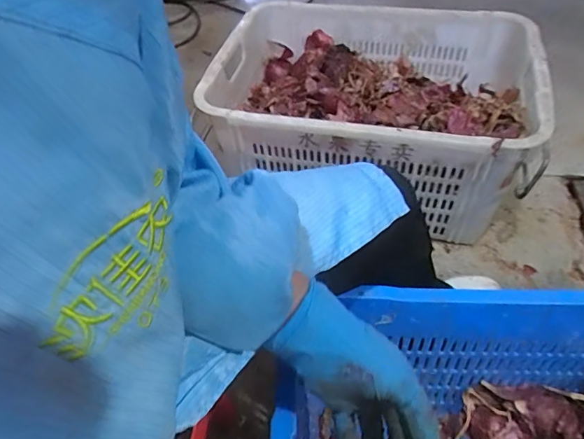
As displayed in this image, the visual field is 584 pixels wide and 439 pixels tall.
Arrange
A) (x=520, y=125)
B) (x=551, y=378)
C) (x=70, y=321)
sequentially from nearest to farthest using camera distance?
1. (x=70, y=321)
2. (x=551, y=378)
3. (x=520, y=125)

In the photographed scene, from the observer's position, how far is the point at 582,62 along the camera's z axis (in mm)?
1098

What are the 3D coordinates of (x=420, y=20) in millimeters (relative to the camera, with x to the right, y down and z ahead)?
(235, -362, 842)

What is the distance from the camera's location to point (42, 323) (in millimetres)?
167

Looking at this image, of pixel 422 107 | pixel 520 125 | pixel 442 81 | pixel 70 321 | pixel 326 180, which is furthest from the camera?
pixel 442 81

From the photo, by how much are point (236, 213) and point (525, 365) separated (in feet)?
1.605

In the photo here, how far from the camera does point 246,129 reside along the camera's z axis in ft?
2.512

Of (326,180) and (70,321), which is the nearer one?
(70,321)

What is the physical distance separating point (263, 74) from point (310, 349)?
77.8cm

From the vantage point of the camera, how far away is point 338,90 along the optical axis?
806 millimetres

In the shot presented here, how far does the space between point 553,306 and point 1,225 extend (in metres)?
0.529

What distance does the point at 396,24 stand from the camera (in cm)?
86.3

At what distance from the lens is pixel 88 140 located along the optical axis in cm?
16.0

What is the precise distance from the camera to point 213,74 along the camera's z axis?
0.852m

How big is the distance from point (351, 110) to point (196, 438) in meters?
0.554

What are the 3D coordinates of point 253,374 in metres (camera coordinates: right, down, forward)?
(-0.063, 0.253, 0.748)

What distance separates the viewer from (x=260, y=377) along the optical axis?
0.747 m

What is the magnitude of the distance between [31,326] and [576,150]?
3.534 feet

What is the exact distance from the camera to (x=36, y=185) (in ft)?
0.505

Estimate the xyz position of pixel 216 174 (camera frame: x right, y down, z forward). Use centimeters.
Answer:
(-5.7, -3.4, 34.6)

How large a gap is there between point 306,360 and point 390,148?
0.466 meters

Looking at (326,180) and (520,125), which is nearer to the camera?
(326,180)

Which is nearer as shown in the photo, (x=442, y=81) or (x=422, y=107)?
(x=422, y=107)
